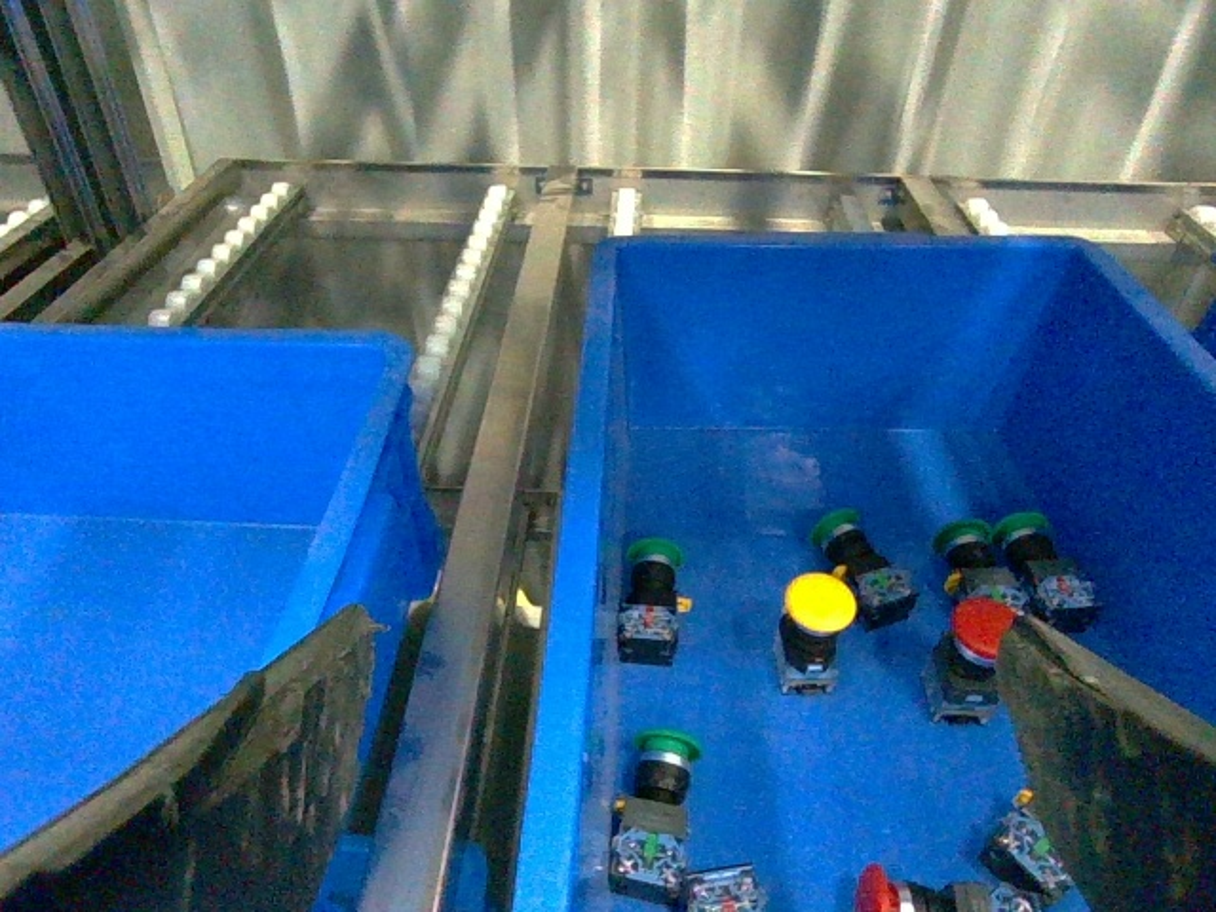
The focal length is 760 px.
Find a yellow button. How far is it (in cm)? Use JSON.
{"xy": [817, 605], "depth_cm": 41.5}
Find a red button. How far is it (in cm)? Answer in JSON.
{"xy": [983, 629], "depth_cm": 39.7}
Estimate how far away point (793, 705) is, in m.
0.448
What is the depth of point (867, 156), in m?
0.975
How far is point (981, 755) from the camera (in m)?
0.422
